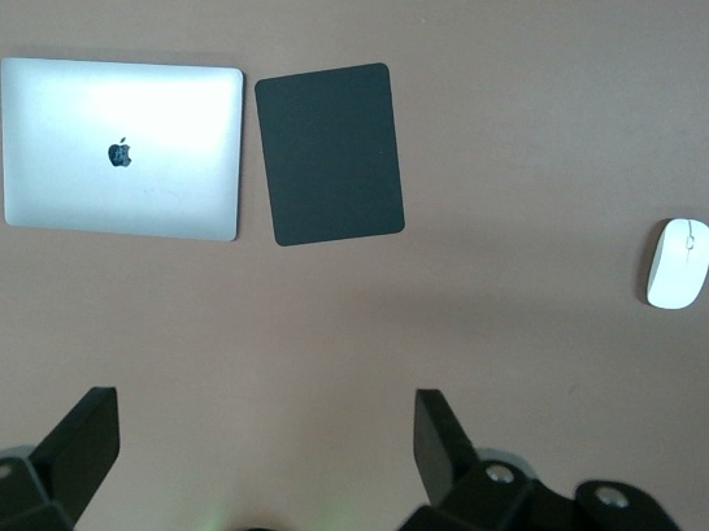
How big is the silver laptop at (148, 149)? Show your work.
Real span: about 30.5 cm
Opposite edges: (3, 143), (239, 154)
Span in pixels = sqrt((239 - 3)^2 + (154 - 143)^2) = 236 px
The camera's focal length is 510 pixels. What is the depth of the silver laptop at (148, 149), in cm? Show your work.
Depth = focal length * real span / span in pixels = 510 * 30.5 / 236 = 65.9 cm
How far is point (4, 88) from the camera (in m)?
0.627
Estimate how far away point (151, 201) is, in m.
0.638
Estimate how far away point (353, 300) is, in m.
0.650
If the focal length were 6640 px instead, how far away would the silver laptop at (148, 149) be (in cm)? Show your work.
Depth = focal length * real span / span in pixels = 6640 * 30.5 / 236 = 858.1 cm
